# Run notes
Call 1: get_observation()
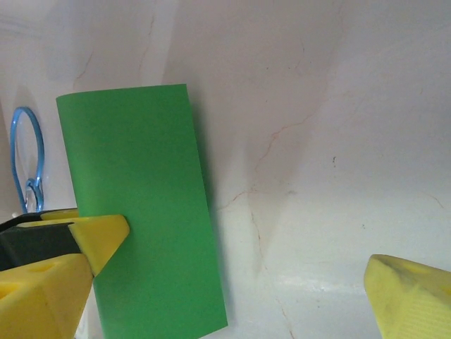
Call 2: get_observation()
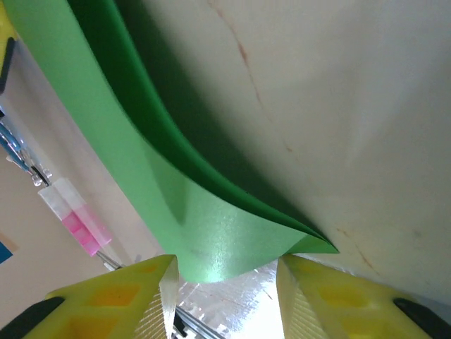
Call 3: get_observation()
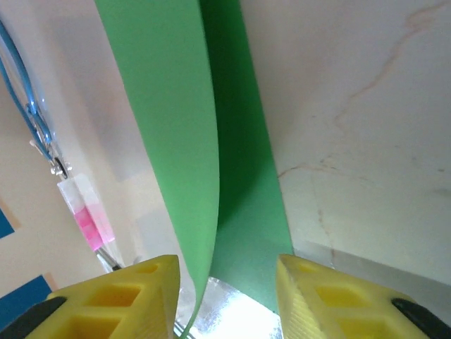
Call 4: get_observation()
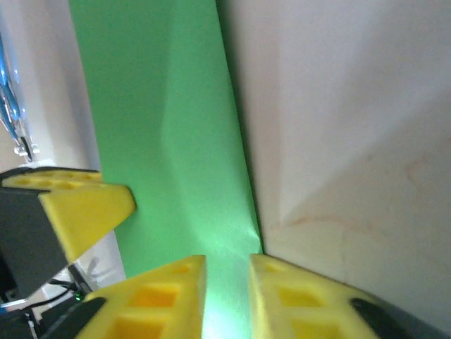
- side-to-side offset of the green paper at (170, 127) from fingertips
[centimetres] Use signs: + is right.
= -2.3
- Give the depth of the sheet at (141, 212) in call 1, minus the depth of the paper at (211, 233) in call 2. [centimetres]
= 9.9
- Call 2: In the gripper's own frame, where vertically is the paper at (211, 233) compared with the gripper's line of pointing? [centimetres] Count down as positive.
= -0.5
